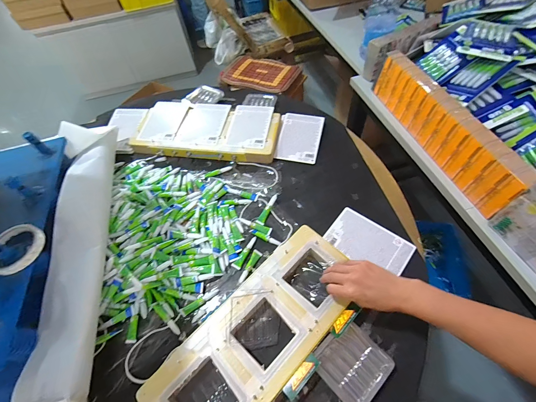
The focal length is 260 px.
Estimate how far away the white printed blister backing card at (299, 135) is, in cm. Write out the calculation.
Opposite edges: (304, 114), (294, 162)
Actual span ≈ 14.0 cm
Span in the image = √((304 − 294)² + (162 − 114)²) = 49 px
Distance from the camera = focal length × actual span ÷ span in the image = 260 × 14.0 ÷ 49 = 74.3 cm
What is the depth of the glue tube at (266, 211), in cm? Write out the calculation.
Opposite edges: (277, 194), (258, 223)
Actual span ≈ 8.6 cm
Span in the image = √((277 − 258)² + (223 − 194)²) = 35 px
Distance from the camera = focal length × actual span ÷ span in the image = 260 × 8.6 ÷ 35 = 63.9 cm
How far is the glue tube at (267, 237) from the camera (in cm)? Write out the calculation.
Opposite edges: (251, 229), (279, 245)
Actual span ≈ 7.4 cm
Span in the image = √((279 − 251)² + (245 − 229)²) = 32 px
Distance from the camera = focal length × actual span ÷ span in the image = 260 × 7.4 ÷ 32 = 60.1 cm
